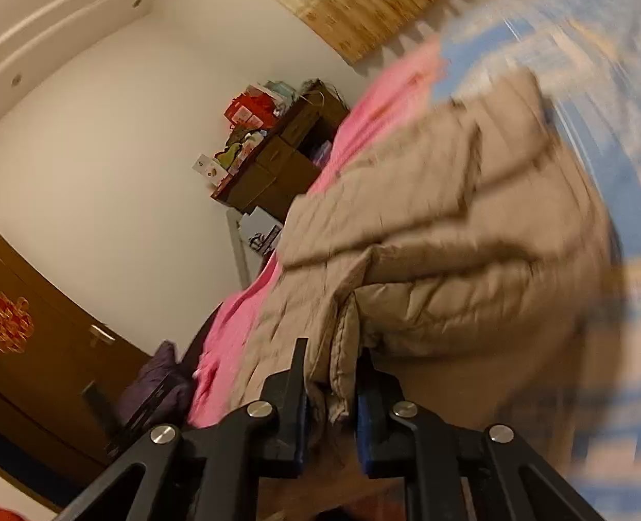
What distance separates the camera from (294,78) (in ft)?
7.62

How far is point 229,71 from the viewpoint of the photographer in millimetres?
2382

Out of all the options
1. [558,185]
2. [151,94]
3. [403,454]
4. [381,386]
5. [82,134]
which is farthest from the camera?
[151,94]

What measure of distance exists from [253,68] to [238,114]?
1.838 ft

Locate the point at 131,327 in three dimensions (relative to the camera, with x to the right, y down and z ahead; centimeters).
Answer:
(-108.6, 38.1, 156.4)

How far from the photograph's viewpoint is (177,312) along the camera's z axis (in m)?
1.76

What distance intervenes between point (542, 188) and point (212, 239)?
201.6 cm

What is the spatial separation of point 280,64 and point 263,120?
0.57m

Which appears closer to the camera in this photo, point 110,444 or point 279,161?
point 110,444

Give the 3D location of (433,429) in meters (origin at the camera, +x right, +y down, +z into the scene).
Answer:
(0.027, 0.040, 0.065)

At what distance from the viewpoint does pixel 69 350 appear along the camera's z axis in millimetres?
1262

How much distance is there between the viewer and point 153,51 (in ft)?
6.49

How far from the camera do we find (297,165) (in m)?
1.93

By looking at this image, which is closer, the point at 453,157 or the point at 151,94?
the point at 453,157

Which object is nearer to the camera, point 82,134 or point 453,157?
point 453,157

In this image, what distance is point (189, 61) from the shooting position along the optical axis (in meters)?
2.17

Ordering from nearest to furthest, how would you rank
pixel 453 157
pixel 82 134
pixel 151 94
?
pixel 453 157 < pixel 82 134 < pixel 151 94

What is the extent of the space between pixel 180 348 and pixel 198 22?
2.62 meters

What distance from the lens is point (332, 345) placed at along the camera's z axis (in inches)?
3.58

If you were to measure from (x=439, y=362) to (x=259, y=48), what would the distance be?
2757mm

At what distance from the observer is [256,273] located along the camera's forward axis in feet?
7.06

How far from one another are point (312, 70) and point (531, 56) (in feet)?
7.27

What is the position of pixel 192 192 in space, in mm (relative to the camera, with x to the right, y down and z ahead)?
(-868, -462, 1998)
